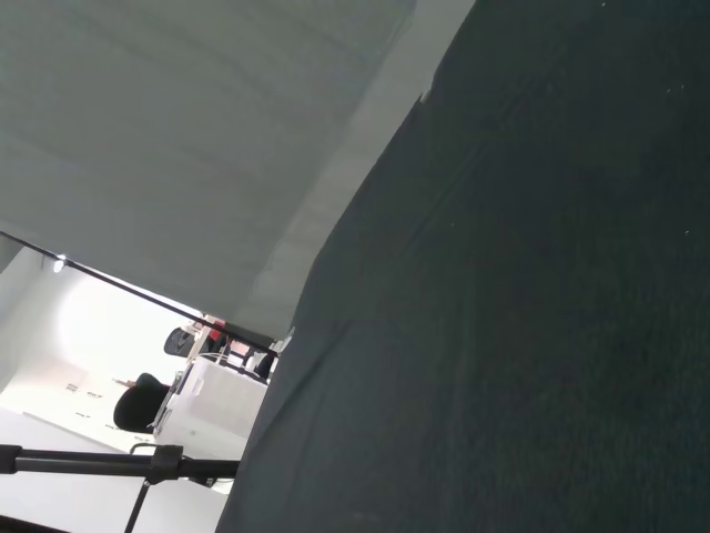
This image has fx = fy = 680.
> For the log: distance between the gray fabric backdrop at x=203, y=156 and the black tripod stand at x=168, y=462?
1408 mm
